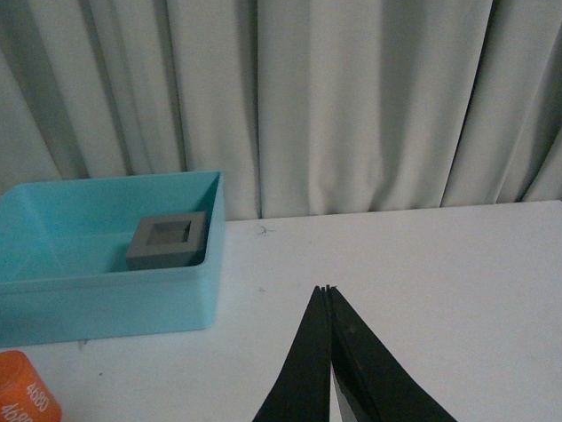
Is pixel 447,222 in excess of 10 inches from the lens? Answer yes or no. yes
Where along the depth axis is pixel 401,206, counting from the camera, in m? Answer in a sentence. Pixel 401,206 has a depth from the camera of 0.624 meters.
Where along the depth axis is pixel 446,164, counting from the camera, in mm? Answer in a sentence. Pixel 446,164 appears at a camera distance of 574 millimeters.
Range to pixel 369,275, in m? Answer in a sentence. From the viewpoint of this photo, pixel 369,275 is 0.487 meters away.
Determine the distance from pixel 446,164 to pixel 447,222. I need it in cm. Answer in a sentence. As the crow flies, pixel 446,164 to pixel 447,222 is 9.6 centimeters.
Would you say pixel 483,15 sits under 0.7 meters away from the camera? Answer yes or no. yes
